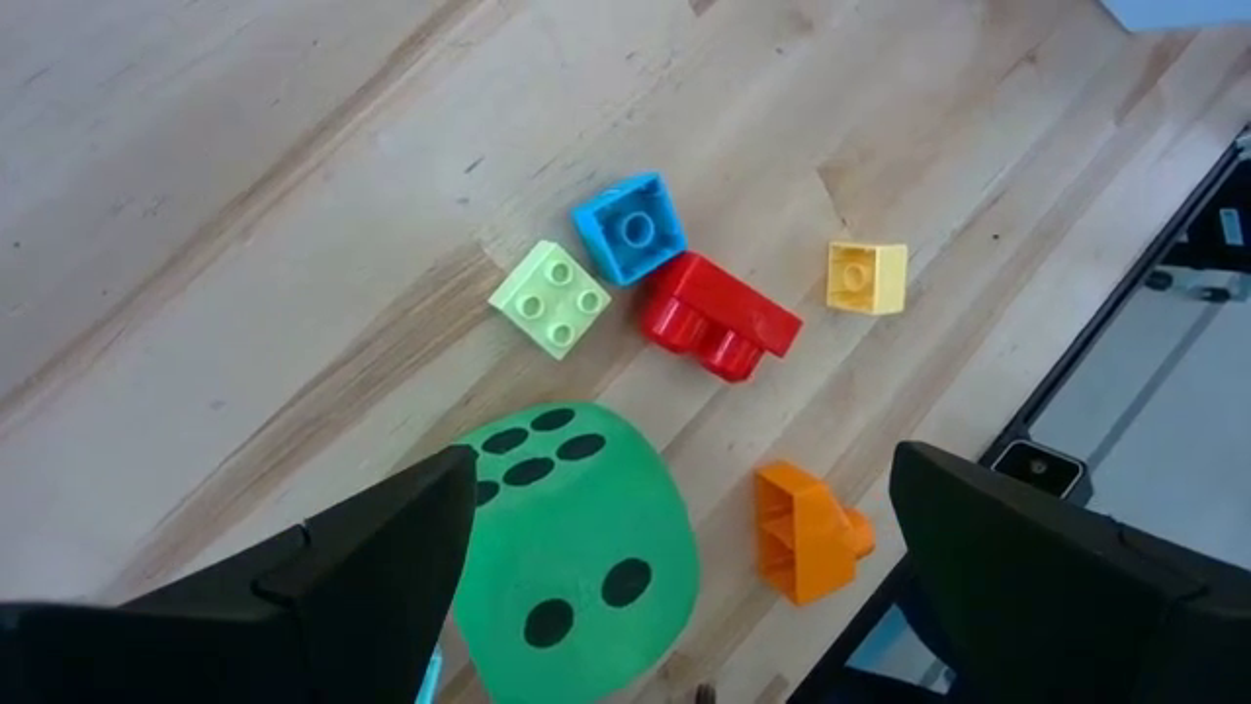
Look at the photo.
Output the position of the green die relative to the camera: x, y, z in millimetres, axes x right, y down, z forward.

(-19, 58, 191)

